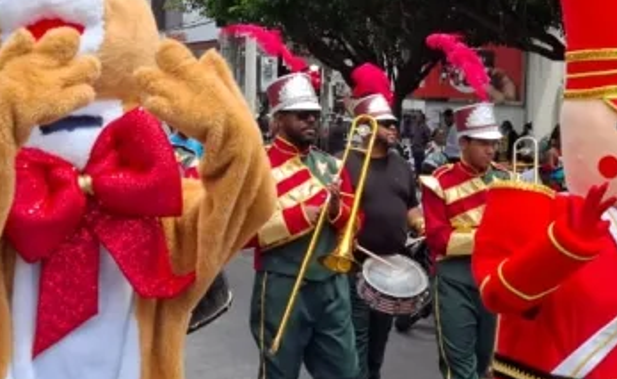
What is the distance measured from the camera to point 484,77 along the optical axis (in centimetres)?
541

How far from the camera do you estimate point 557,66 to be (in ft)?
78.4

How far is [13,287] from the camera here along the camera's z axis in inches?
103

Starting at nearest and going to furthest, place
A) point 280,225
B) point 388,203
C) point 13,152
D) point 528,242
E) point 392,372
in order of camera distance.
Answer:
point 13,152 → point 528,242 → point 280,225 → point 388,203 → point 392,372

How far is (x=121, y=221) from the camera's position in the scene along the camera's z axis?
2.67 metres

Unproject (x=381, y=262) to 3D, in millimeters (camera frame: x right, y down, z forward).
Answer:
(382, 381, 5563)

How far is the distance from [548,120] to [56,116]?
73.6 feet

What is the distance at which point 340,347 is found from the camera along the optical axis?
500cm

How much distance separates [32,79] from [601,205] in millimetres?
1399

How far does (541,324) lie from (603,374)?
8.5 inches

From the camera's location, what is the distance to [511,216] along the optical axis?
3072 millimetres

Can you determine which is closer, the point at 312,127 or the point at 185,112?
the point at 185,112

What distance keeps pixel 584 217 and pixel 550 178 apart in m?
6.92

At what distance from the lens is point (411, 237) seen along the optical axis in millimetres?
7242

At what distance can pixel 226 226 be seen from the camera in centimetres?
263

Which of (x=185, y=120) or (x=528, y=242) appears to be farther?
(x=528, y=242)

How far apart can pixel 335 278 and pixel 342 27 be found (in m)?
13.0

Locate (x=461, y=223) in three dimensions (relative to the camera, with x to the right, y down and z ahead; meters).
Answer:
(0.79, 0.18, 5.46)

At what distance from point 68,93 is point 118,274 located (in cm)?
51

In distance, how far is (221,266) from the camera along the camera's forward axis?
2732 millimetres

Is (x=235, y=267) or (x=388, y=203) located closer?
(x=388, y=203)

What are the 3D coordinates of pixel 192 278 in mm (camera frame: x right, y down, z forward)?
(-291, 224, 2714)

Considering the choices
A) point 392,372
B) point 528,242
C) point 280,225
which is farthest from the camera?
point 392,372
